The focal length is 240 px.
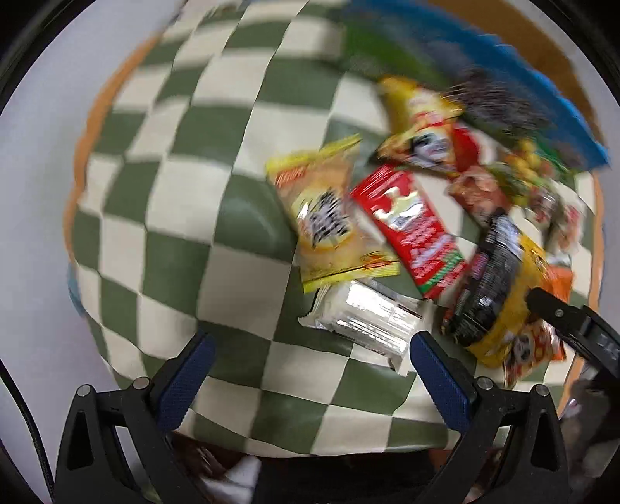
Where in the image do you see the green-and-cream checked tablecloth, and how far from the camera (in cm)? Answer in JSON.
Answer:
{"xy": [186, 186], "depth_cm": 19.2}

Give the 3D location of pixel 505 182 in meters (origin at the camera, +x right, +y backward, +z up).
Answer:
(0.219, -0.188, 0.087)

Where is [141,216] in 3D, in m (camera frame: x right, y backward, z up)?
(-0.171, -0.194, 0.044)

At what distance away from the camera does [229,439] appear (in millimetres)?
207

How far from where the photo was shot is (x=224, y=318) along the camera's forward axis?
0.202m

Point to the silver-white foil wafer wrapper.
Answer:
(364, 321)

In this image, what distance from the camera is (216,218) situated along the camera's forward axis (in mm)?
195

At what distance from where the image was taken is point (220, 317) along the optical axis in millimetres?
202

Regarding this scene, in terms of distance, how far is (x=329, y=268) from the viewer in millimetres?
199

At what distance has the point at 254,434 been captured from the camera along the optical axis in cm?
20.4

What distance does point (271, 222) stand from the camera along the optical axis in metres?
0.198

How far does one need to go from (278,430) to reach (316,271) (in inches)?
6.89

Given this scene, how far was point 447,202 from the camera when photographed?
209mm

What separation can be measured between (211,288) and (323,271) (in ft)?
0.332

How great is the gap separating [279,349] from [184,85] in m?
0.300
